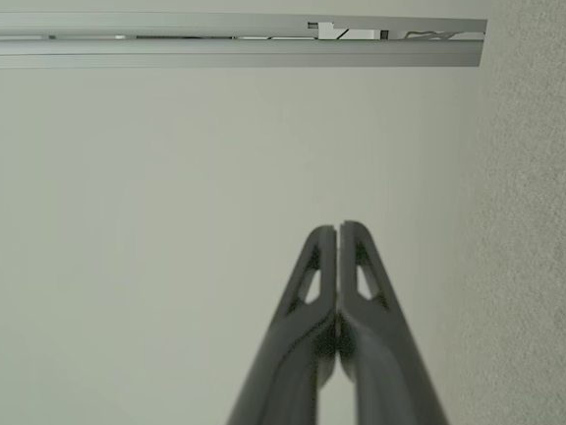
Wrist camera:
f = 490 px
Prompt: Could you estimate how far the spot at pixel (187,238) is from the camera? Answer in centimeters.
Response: 82.1

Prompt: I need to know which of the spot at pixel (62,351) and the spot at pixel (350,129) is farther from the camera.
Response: spot at pixel (62,351)

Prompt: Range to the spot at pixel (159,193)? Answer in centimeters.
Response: 78.1

